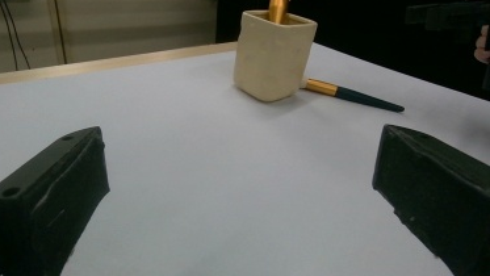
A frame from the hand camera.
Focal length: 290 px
[request] Could you tell me whether the cream square cup would fit into a gap 5.2 centimetres wide? True or false?
[reply] false
